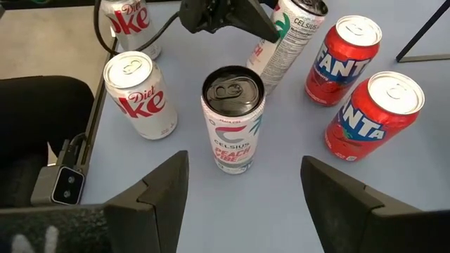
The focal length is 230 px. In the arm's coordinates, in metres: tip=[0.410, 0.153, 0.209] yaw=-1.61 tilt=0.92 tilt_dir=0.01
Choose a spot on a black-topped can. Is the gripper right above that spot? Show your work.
Black-topped can: pixel (233, 98)
Going straight down, the gripper lands at: (246, 230)
Offset right in the image ≈ -0.008 m
Offset up in the image ≈ 0.082 m
Image right, in the arm's axes = (cos(yaw), sin(yaw)) = (cos(-1.61), sin(-1.61)) = (-0.039, -0.999)
Image up, in the arm's axes = (-sin(yaw), cos(yaw)) = (0.999, -0.039)
Move = offset right * image right + offset up * image up = -0.008 * (-0.039, -0.999) + 0.082 * (0.999, -0.039) = (0.082, 0.005) m
New position = tip + move = (0.410, 0.153) + (0.082, 0.005) = (0.492, 0.158) m
Distance to move = sqrt(0.082^2 + 0.005^2) = 0.082 m
Lined up (within 0.02 m)? 0.082 >= 0.02, so no
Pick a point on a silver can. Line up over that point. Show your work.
Silver can: pixel (135, 81)
Going straight down, the gripper lands at: (246, 230)
Offset right in the image ≈ -0.117 m
Offset up in the image ≈ 0.134 m
Image right, in the arm's axes = (cos(yaw), sin(yaw)) = (cos(-1.61), sin(-1.61)) = (-0.039, -0.999)
Image up, in the arm's axes = (-sin(yaw), cos(yaw)) = (0.999, -0.039)
Move = offset right * image right + offset up * image up = -0.117 * (-0.039, -0.999) + 0.134 * (0.999, -0.039) = (0.138, 0.112) m
New position = tip + move = (0.410, 0.153) + (0.138, 0.112) = (0.548, 0.265) m
Distance to move = sqrt(0.138^2 + 0.112^2) = 0.178 m
Lined up already (within 0.02 m)? 0.178 >= 0.02, so no
